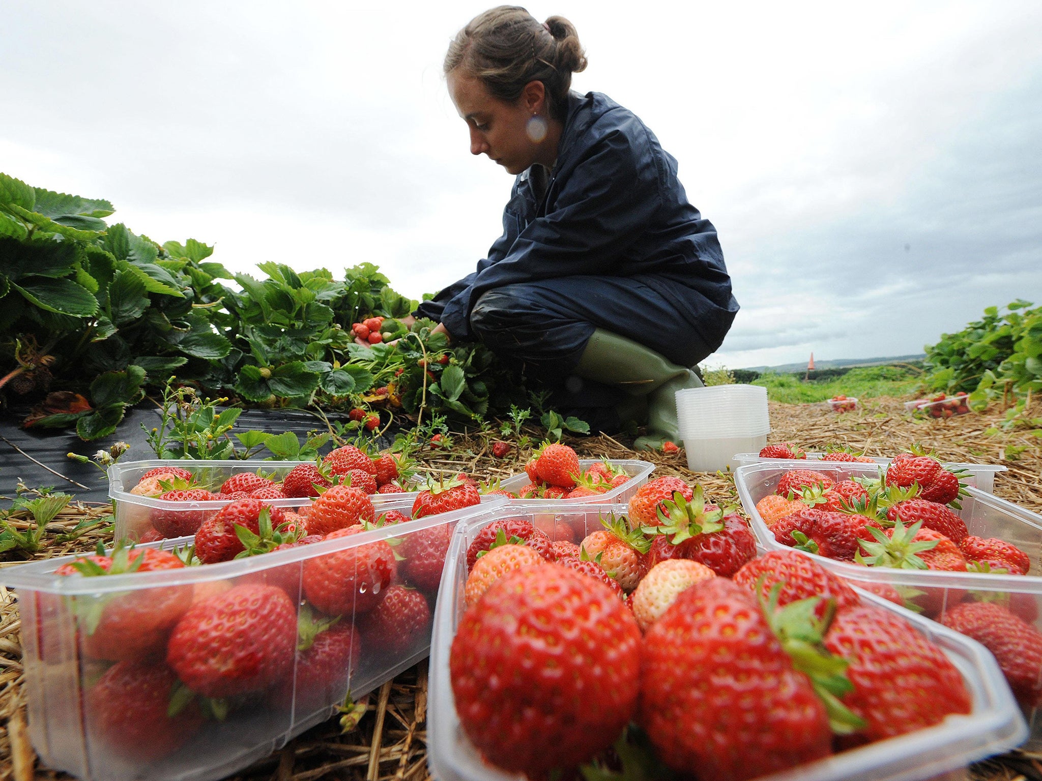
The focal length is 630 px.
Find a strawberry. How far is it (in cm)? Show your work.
Pixel: (893, 674)
Edges: (837, 614), (939, 722)
Size in pixels = sqrt((939 - 837)^2 + (722 - 614)^2) = 149 px
True size ≈ 3.8 cm
Depth = focal length * true size / size in pixels = 630 * 3.8 / 149 = 16.1 cm
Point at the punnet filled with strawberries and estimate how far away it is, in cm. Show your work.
Pixel: (230, 482)
Edges: (115, 501), (415, 470)
Size in pixels = sqrt((415 - 115)^2 + (501 - 470)^2) = 302 px
True size ≈ 16.1 cm
Depth = focal length * true size / size in pixels = 630 * 16.1 / 302 = 33.6 cm
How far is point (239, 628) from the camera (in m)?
0.193
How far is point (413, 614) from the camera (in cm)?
24.7
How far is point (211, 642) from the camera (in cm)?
18.8
